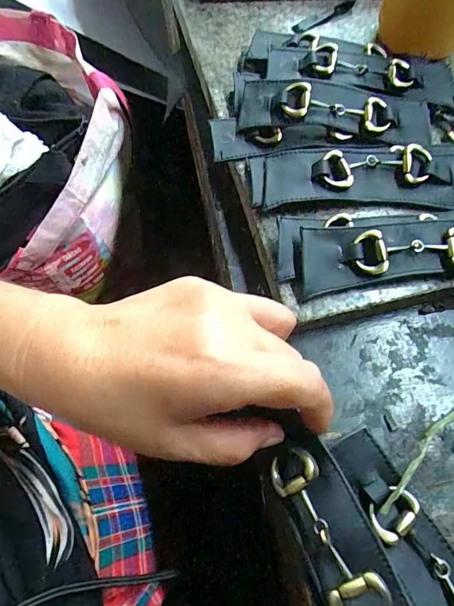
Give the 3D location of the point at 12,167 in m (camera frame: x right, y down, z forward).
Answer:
(-0.189, -0.119, 0.338)

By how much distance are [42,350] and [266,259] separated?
0.134 meters

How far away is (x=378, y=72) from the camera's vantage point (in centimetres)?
28.2

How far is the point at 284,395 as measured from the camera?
0.154 metres

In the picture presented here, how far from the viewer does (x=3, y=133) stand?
34.6 cm

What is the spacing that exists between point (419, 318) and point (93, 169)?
0.310 meters

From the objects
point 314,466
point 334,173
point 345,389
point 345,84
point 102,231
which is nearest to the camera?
point 314,466

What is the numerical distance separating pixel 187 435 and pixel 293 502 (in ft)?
0.222

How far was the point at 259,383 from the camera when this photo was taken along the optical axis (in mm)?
149

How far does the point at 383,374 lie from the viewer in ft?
0.731

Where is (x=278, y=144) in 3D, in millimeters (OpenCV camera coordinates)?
(35, -109, 265)

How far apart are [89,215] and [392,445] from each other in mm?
324

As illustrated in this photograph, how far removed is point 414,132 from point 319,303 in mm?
150

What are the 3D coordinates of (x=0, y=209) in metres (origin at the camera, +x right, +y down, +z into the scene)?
(-0.196, -0.081, 0.333)

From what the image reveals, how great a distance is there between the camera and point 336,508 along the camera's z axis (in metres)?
0.181

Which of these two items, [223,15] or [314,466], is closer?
[314,466]

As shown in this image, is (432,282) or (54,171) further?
(54,171)

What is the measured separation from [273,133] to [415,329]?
0.525 feet

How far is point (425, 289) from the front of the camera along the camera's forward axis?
22.8cm

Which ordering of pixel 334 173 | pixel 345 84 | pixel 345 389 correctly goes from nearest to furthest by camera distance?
pixel 345 389
pixel 334 173
pixel 345 84

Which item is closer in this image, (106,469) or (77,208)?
(106,469)

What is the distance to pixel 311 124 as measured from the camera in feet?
0.866

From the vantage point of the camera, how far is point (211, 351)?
149 mm
